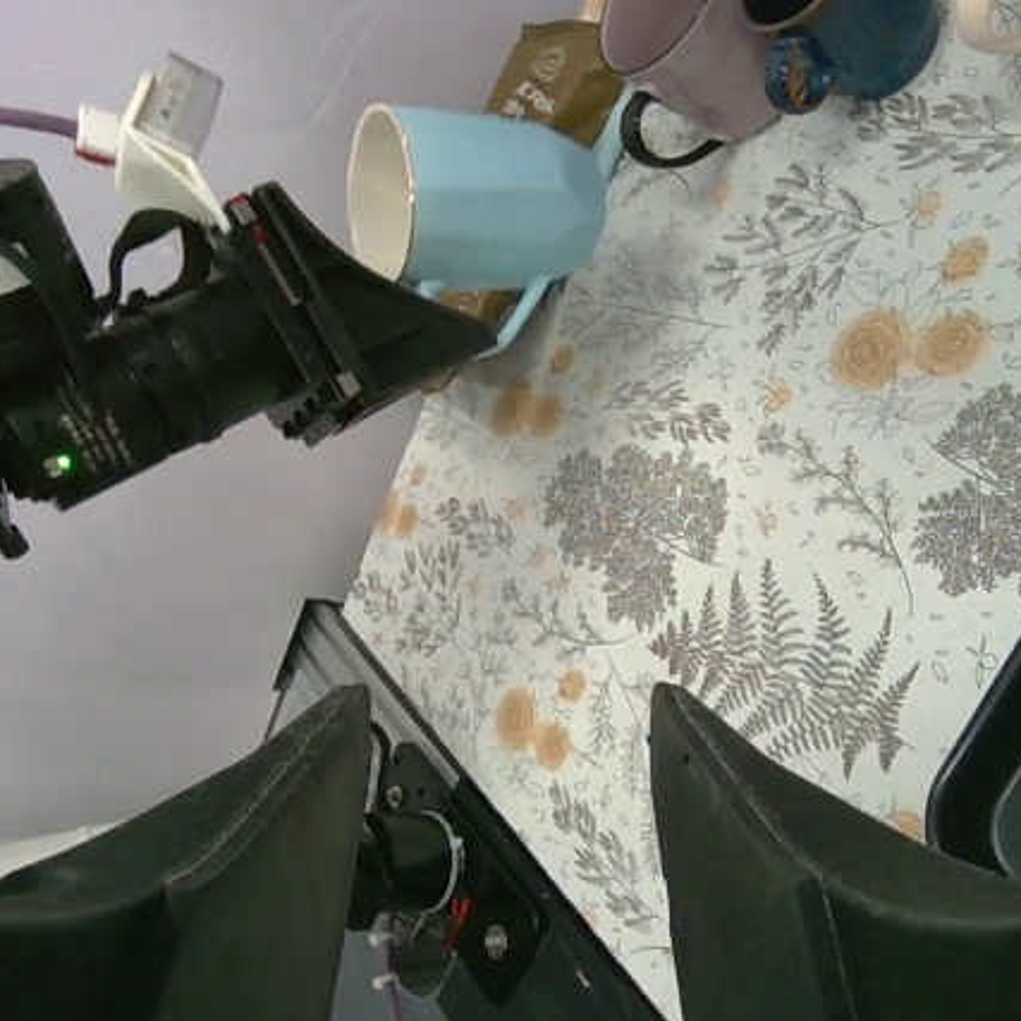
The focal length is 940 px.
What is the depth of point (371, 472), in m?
0.822
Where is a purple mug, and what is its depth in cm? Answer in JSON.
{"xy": [697, 60], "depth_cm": 47.0}
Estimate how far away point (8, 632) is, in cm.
72.5
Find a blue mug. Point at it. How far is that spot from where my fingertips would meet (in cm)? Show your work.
Where the fingertips would meet: pixel (508, 705), depth ≈ 14.9 cm
Blue mug: pixel (469, 192), depth ≈ 41.1 cm
Forward = object depth − fingertip depth = 41.1 − 14.9 = 26.2 cm
Right of the fingertips ≈ -1.9 cm
Down from the fingertips ≈ -19.1 cm
Total distance = √(forward² + right² + down²) = √(26.2² + (-1.9)² + (-19.1)²) = 32.5 cm
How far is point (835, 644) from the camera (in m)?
0.431
